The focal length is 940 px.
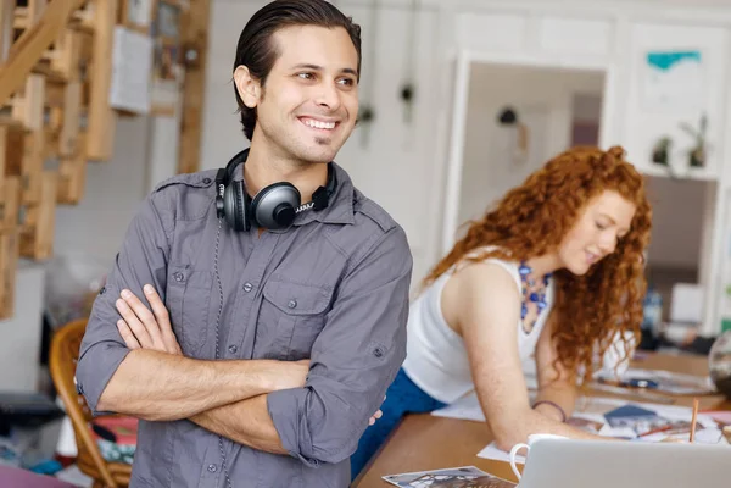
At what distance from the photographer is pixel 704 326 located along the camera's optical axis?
5.71m

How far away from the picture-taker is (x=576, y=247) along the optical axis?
2.29 meters

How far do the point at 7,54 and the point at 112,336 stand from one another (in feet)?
5.82

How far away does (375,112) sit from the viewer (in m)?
5.93

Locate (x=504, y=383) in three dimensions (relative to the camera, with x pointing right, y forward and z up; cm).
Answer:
(30, 205, -30)

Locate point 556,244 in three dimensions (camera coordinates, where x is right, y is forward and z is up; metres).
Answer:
(0.46, 2.30, 0.00)

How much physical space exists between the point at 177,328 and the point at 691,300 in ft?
14.3

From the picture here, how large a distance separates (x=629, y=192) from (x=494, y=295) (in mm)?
437

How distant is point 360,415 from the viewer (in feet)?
4.99

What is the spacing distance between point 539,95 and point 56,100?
359 cm

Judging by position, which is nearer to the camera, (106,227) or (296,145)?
(296,145)

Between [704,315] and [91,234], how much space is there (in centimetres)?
369

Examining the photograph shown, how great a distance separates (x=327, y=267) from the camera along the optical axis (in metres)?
1.62

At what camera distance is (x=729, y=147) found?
5.71m

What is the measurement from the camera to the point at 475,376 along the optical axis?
6.89ft

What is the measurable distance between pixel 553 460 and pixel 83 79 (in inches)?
120

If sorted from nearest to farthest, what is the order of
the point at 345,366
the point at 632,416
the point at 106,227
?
the point at 345,366, the point at 632,416, the point at 106,227

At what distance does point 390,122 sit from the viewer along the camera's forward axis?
5938 mm

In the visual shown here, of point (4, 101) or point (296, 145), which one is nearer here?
point (296, 145)

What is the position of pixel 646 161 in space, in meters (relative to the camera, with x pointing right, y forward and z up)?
(1.71, 5.75, 0.50)

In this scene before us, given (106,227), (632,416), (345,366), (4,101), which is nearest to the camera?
(345,366)

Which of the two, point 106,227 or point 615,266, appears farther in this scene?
point 106,227

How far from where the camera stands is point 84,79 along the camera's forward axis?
148 inches
